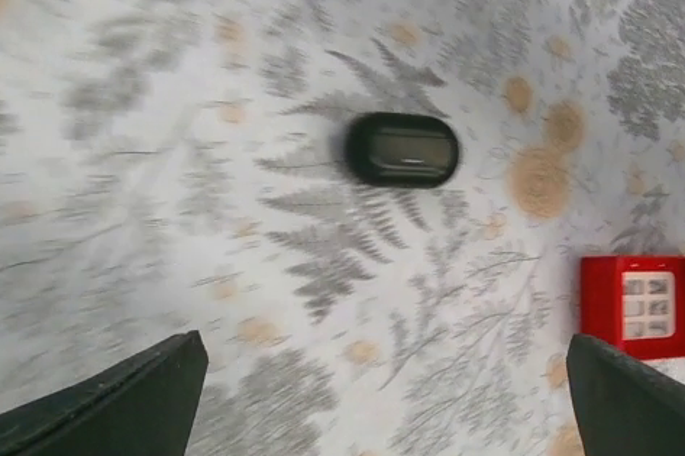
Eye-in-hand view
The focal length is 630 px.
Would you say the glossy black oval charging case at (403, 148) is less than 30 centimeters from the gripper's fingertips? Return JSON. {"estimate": true}
